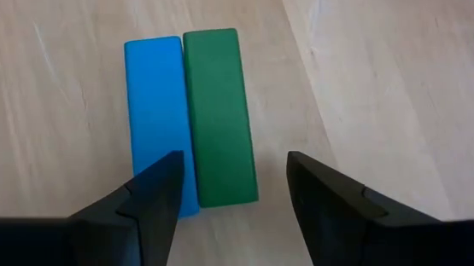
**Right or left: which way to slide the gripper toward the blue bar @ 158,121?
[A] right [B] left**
B

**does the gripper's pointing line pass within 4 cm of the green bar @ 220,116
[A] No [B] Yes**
B

